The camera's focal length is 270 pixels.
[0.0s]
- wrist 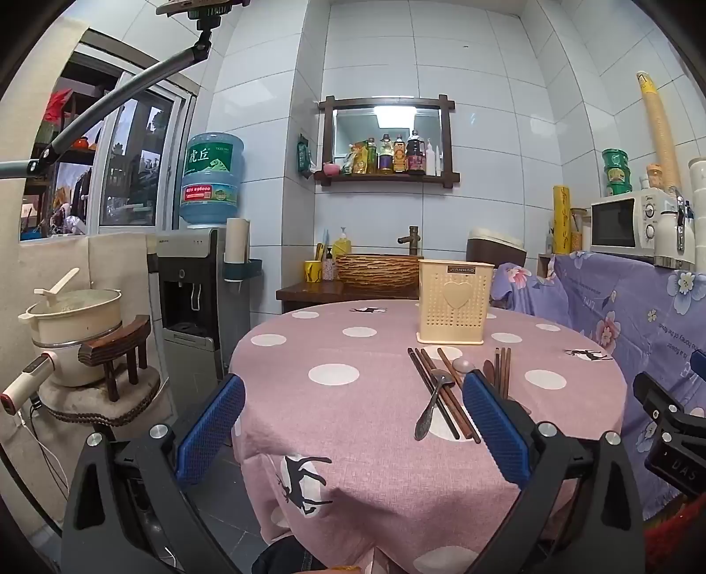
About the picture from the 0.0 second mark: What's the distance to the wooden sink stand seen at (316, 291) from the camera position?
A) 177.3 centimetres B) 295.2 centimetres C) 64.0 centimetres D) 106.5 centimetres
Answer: D) 106.5 centimetres
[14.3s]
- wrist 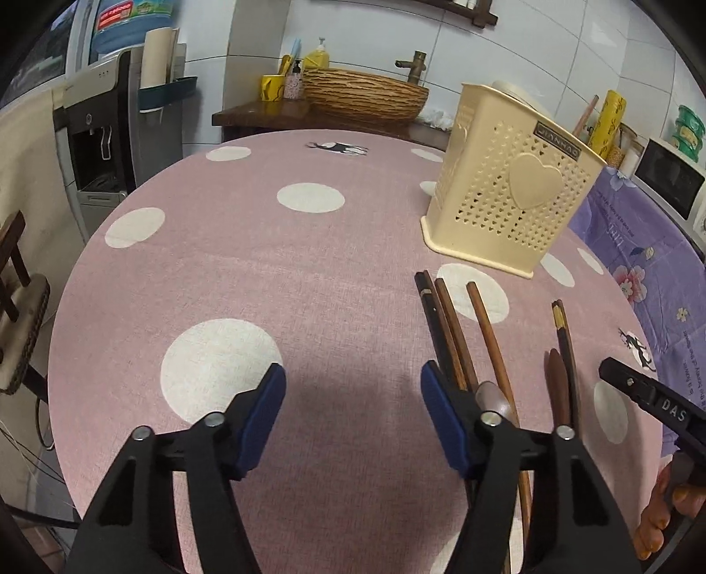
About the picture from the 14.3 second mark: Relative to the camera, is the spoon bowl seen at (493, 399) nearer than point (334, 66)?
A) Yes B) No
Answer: A) Yes
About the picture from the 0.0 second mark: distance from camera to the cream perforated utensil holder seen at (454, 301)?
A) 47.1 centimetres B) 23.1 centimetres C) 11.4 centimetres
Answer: A) 47.1 centimetres
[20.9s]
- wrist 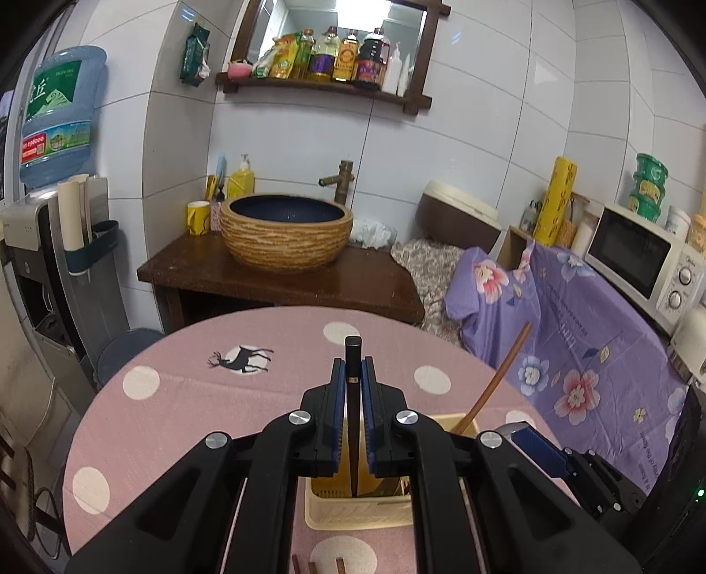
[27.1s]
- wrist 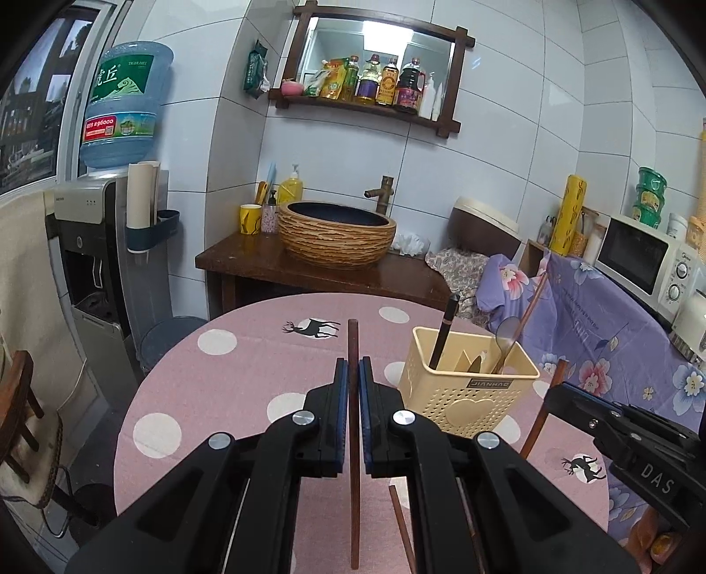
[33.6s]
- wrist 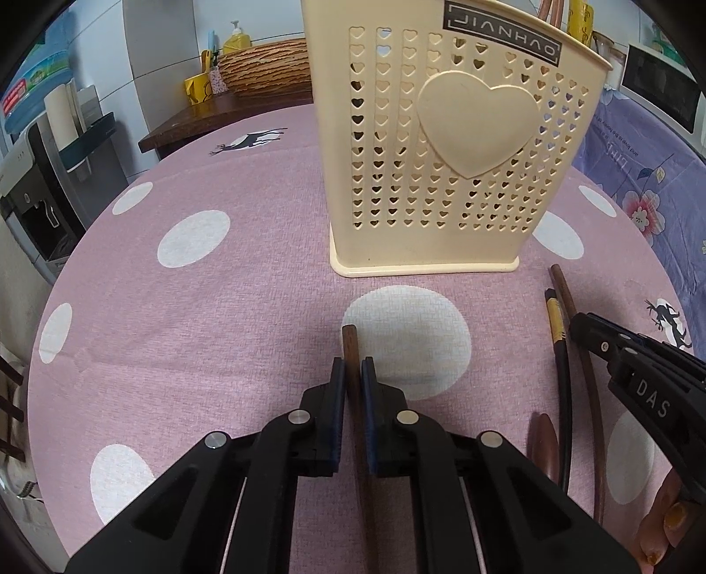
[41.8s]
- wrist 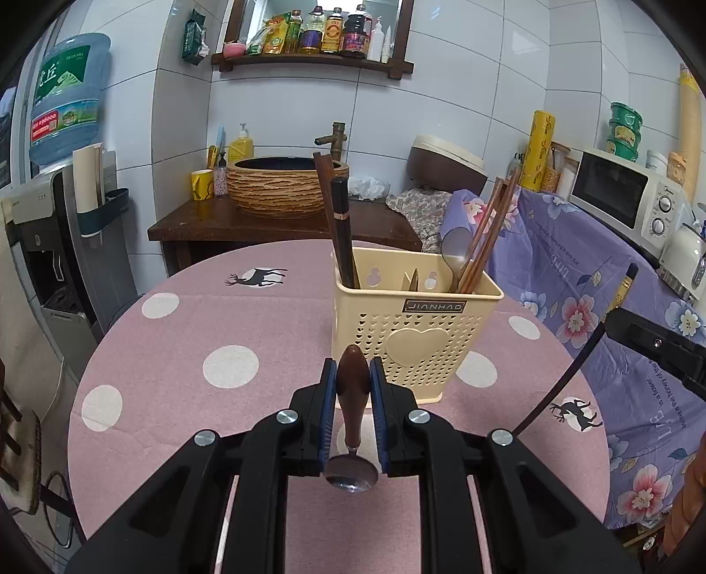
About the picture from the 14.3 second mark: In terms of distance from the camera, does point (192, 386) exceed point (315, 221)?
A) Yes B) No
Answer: B) No
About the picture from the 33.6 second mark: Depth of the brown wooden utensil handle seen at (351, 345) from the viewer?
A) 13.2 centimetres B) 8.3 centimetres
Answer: A) 13.2 centimetres
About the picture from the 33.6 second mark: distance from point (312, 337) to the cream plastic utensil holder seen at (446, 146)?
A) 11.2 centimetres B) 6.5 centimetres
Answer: A) 11.2 centimetres
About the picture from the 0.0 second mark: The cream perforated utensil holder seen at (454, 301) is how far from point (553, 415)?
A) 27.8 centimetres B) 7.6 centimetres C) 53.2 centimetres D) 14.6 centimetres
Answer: A) 27.8 centimetres
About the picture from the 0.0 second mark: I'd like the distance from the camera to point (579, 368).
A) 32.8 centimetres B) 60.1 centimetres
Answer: A) 32.8 centimetres
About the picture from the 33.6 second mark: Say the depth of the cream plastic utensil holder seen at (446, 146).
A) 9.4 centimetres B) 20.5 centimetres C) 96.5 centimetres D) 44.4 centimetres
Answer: A) 9.4 centimetres
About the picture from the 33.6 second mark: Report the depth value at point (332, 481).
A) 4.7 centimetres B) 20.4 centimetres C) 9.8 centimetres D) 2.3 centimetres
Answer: C) 9.8 centimetres
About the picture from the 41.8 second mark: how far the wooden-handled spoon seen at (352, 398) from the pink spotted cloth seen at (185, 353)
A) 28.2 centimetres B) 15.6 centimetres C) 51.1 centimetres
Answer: A) 28.2 centimetres
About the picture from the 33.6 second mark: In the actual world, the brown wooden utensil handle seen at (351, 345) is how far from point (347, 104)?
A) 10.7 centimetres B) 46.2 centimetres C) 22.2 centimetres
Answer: A) 10.7 centimetres
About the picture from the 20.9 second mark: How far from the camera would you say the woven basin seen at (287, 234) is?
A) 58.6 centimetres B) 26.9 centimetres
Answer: A) 58.6 centimetres
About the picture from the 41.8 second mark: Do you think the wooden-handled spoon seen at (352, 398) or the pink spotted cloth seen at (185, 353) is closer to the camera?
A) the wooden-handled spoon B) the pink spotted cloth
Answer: A) the wooden-handled spoon
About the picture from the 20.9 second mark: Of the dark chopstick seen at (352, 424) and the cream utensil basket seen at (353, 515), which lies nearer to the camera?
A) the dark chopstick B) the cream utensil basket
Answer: A) the dark chopstick
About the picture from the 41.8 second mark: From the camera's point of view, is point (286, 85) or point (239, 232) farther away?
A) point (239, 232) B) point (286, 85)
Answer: B) point (286, 85)
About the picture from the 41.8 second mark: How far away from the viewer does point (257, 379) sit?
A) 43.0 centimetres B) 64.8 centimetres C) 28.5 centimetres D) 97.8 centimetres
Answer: C) 28.5 centimetres
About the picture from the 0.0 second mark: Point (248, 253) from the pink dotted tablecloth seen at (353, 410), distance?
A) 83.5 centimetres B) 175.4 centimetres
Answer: A) 83.5 centimetres
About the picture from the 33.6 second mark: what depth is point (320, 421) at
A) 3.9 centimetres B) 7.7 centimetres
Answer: B) 7.7 centimetres
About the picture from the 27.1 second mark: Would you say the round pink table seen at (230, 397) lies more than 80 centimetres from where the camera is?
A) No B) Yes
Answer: A) No
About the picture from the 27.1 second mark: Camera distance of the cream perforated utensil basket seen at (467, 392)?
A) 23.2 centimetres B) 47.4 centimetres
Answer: A) 23.2 centimetres
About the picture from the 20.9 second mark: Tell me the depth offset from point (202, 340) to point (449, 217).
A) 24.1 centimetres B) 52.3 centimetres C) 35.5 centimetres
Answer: C) 35.5 centimetres
